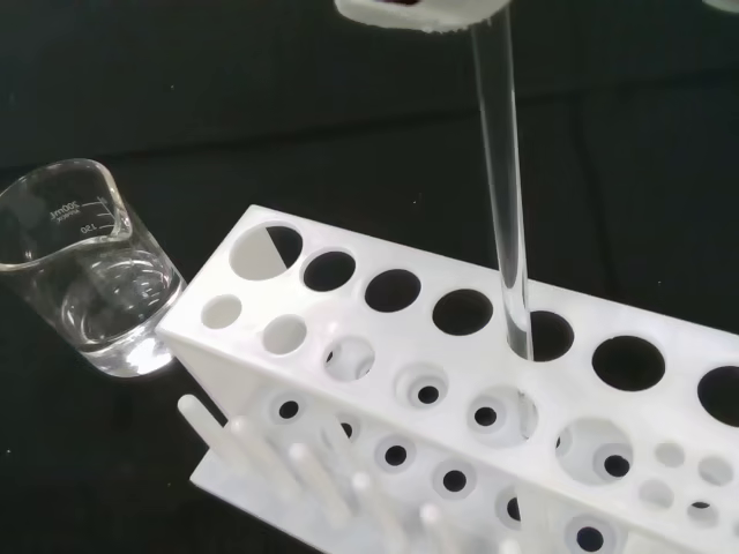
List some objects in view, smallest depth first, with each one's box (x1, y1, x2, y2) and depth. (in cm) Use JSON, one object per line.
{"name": "white test tube rack", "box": [158, 207, 739, 554], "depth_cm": 23.7}
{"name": "glass beaker", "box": [0, 159, 185, 377], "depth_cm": 30.1}

